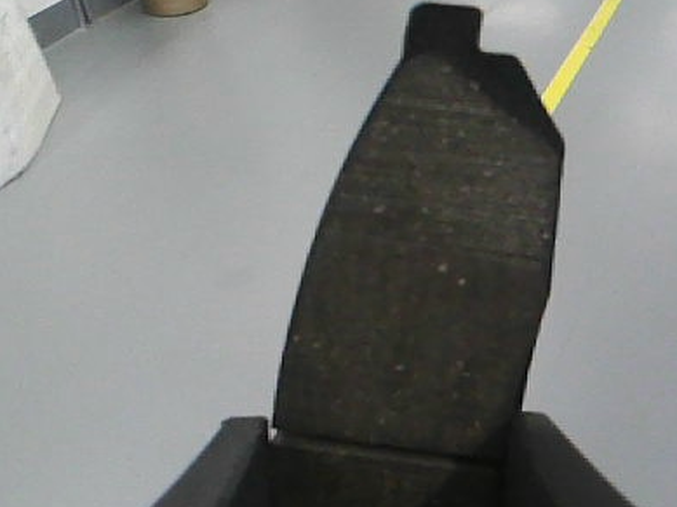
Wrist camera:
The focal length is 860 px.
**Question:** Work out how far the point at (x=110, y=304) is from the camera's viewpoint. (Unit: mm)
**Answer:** approx. 1800 mm

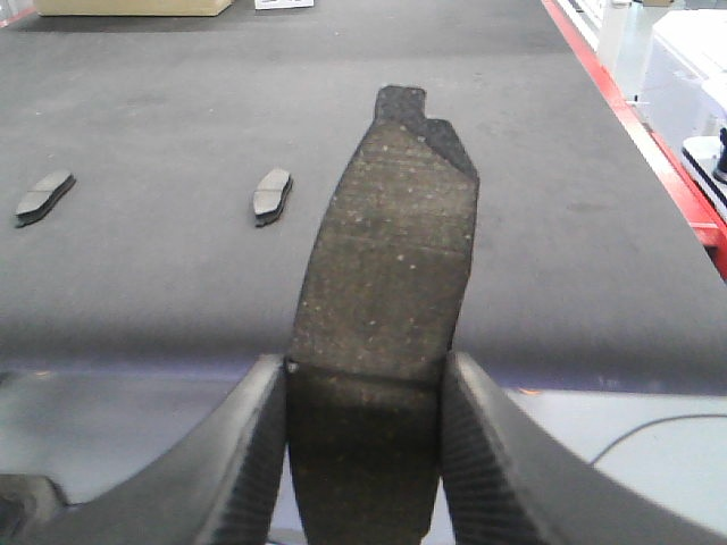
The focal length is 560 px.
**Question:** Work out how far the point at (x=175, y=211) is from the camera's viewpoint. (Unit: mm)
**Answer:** approx. 655 mm

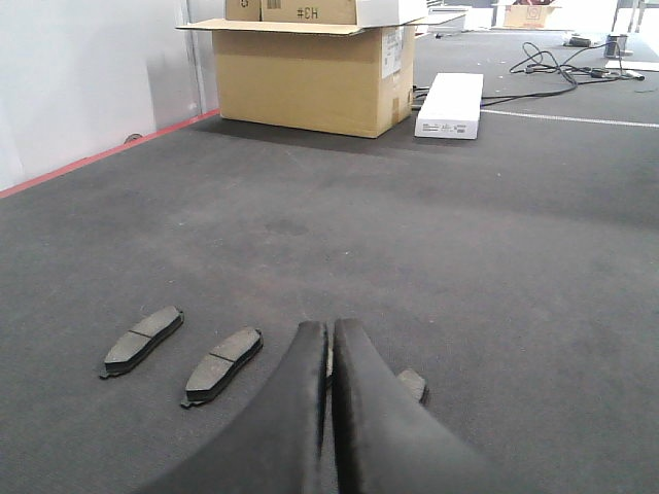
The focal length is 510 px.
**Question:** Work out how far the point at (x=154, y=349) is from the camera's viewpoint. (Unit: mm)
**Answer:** approx. 539 mm

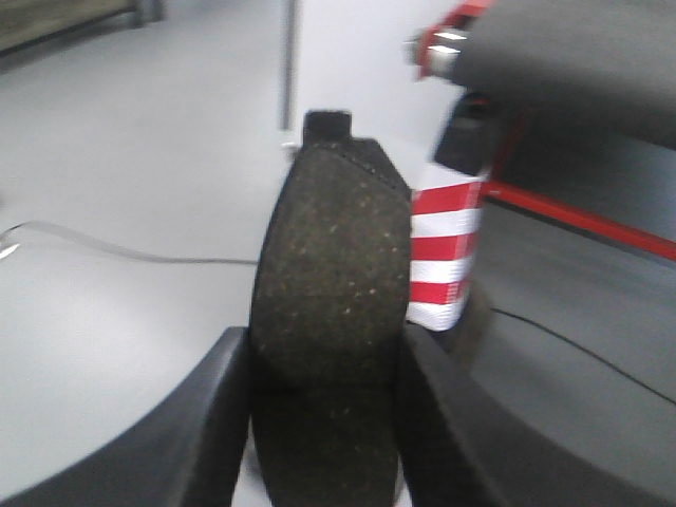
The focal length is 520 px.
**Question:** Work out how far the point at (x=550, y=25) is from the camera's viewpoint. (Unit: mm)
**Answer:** approx. 911 mm

